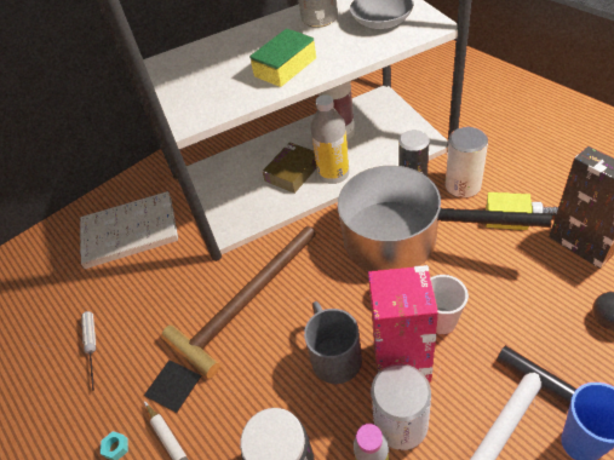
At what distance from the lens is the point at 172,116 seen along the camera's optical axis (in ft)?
2.739

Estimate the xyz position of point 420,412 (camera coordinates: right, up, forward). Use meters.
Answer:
(0.137, -0.219, 0.670)

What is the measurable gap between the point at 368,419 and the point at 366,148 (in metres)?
0.547

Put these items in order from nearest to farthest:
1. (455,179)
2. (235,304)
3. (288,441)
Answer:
(288,441) → (235,304) → (455,179)

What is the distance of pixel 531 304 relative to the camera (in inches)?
33.90

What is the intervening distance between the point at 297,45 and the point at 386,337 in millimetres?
463

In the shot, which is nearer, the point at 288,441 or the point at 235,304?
the point at 288,441

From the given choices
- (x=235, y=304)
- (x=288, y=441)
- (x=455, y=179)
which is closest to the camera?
(x=288, y=441)

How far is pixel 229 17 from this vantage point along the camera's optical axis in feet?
3.772

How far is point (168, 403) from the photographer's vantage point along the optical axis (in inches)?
32.81

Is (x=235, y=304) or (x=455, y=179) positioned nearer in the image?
(x=235, y=304)

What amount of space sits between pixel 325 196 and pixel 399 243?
0.751 ft

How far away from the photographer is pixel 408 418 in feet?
2.190

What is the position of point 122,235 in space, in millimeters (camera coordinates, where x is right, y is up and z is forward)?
(-347, -10, 1043)

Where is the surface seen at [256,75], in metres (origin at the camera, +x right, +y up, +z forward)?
(-0.081, 0.246, 0.867)

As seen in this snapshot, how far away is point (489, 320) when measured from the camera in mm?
853

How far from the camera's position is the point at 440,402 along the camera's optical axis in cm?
78.4

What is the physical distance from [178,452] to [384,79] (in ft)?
2.823

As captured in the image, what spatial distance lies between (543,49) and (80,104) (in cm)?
96.0

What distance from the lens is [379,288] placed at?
688mm

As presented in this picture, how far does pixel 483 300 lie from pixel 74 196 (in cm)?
82.5

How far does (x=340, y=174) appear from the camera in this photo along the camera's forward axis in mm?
1047
